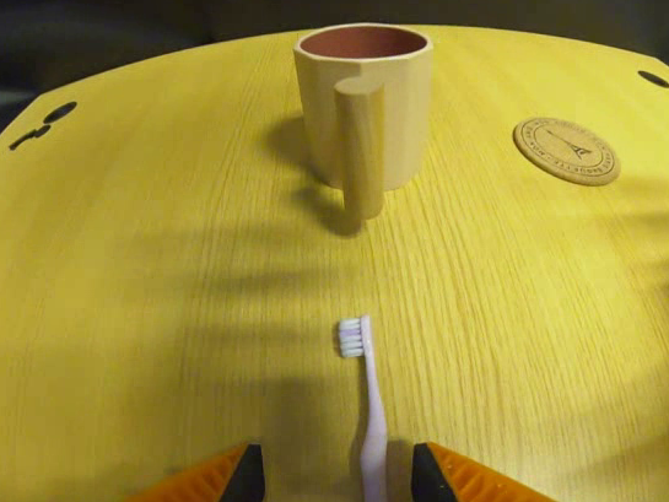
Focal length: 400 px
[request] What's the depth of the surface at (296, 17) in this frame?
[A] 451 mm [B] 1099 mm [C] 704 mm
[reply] [A]
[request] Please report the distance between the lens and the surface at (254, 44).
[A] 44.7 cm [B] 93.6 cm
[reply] [A]
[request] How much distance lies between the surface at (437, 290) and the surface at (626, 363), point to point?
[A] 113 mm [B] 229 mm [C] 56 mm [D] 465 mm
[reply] [A]
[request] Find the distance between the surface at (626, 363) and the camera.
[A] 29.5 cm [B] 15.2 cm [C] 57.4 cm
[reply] [B]
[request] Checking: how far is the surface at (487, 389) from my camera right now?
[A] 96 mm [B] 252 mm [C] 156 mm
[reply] [C]
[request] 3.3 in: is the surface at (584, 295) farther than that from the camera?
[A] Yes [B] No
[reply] [A]
